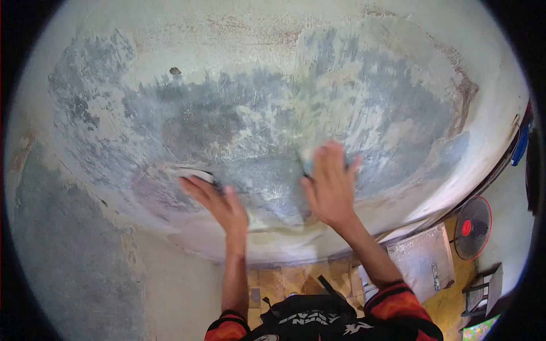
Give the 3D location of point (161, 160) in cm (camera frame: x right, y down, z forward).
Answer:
(-20.8, -2.1, 27.6)

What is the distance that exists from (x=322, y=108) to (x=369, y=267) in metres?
0.349

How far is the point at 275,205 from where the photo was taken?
17.56 inches

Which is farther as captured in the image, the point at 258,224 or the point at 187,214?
the point at 258,224

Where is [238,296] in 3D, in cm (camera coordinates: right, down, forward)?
(-8.4, 30.6, 34.2)

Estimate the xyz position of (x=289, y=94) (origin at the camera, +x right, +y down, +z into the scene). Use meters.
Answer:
(0.020, -0.094, 0.197)

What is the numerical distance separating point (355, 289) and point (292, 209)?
55.14 inches

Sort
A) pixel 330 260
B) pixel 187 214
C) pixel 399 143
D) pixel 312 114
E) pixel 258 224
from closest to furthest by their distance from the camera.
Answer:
pixel 312 114 → pixel 399 143 → pixel 187 214 → pixel 258 224 → pixel 330 260

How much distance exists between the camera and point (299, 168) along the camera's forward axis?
322 millimetres

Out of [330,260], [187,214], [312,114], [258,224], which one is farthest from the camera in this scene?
[330,260]

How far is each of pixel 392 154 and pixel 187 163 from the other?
1.322 feet

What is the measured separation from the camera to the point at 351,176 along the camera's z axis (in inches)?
12.26

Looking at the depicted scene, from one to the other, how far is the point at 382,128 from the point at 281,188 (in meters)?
0.238

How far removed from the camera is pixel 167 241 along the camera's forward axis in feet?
2.478

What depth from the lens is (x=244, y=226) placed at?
0.354 meters

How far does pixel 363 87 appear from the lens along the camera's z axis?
186 mm

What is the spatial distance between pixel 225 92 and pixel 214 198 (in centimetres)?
21.8

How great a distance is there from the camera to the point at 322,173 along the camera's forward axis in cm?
29.5

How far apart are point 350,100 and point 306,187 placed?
182 millimetres

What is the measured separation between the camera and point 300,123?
0.774 ft

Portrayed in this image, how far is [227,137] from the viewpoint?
249 millimetres

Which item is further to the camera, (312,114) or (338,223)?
(338,223)
